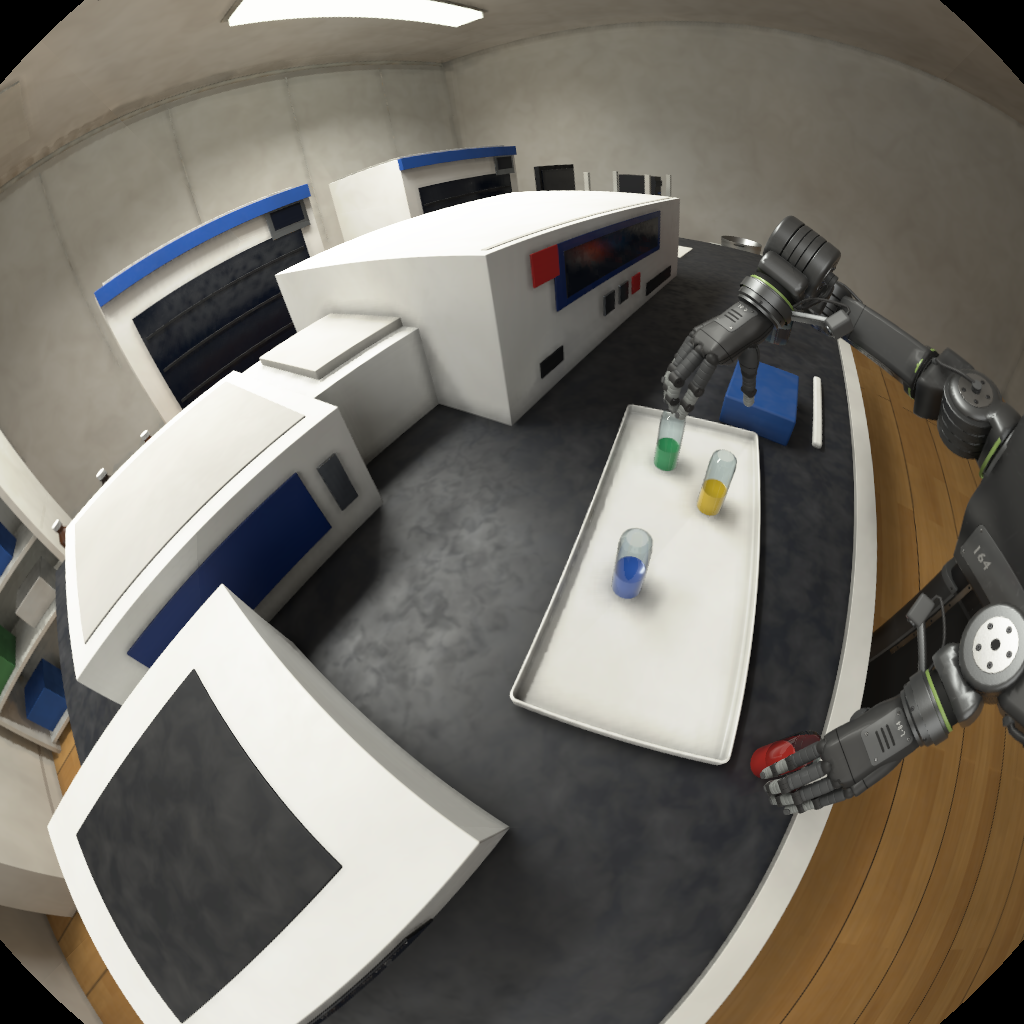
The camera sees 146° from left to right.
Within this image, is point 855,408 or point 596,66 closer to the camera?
point 855,408

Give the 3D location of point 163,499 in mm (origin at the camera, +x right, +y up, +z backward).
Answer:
(-564, 20, -479)

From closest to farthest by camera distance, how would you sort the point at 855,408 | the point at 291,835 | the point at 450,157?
the point at 291,835
the point at 855,408
the point at 450,157

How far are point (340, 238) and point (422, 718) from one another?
17.766 feet

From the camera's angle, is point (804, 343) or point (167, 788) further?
point (804, 343)

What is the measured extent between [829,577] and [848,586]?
0.040 metres

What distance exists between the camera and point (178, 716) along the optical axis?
0.960 ft

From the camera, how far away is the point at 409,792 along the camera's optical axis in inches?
10.04

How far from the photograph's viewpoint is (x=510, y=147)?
2468 mm

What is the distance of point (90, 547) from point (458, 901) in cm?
80.9

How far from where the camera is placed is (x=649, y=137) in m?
3.131

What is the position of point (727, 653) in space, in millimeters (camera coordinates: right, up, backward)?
(286, -188, -458)

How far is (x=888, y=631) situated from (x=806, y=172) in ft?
16.369

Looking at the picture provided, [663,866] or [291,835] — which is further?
[663,866]

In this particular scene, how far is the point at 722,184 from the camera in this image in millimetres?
3127

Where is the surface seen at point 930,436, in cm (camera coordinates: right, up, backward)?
(314.0, 56.7, -179.8)

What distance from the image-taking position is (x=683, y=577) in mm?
543

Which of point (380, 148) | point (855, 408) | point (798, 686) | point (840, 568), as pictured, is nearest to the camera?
point (798, 686)

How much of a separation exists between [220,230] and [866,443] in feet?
9.120

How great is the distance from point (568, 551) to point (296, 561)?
435 mm

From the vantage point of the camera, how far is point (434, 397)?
89.4 cm

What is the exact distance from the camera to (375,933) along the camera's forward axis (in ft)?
0.562

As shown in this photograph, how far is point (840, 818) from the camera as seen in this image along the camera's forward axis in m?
0.739
